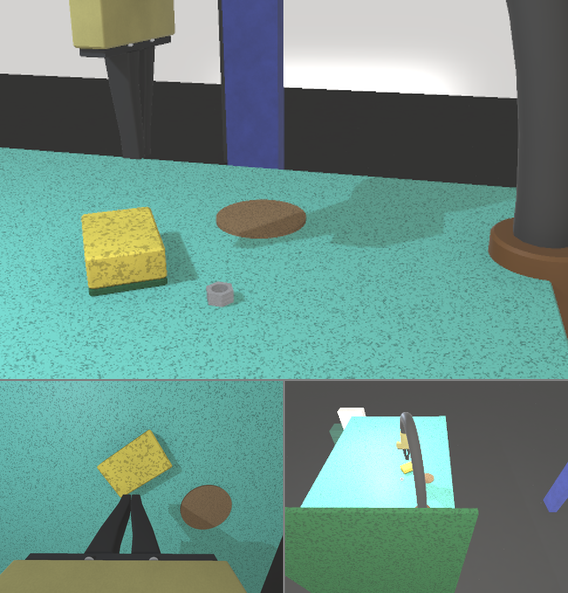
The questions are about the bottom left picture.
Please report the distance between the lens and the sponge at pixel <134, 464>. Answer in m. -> About 0.218 m from the camera.
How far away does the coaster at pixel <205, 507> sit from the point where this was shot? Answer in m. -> Around 0.273 m.
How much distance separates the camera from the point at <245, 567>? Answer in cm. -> 32.8 cm or so.
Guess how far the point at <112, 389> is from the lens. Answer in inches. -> About 8.4 in from the camera.
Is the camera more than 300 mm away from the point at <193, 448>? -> No.
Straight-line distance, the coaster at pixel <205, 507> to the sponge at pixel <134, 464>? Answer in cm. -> Best guess: 15.1 cm.
